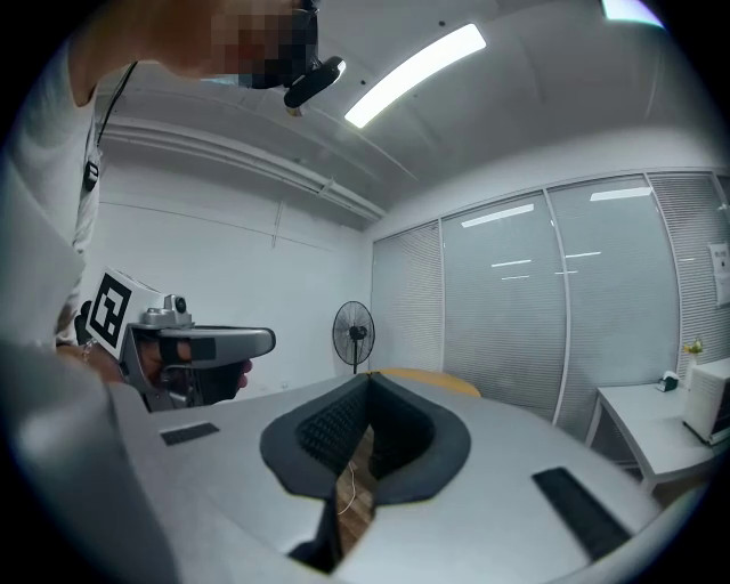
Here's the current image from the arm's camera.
Q: How far away does the fan sit from the point where this was shot, in cm?
A: approximately 213 centimetres
